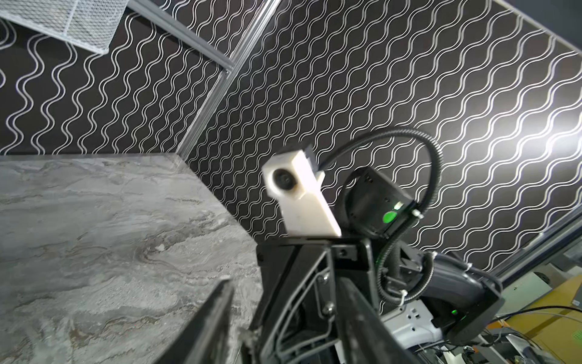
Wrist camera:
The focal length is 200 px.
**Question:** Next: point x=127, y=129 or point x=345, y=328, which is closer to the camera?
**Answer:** point x=345, y=328

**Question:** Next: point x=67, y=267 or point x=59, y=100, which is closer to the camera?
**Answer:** point x=67, y=267

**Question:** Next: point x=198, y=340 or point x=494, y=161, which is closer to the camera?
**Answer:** point x=198, y=340

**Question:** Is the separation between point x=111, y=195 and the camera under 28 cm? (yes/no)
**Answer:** No.

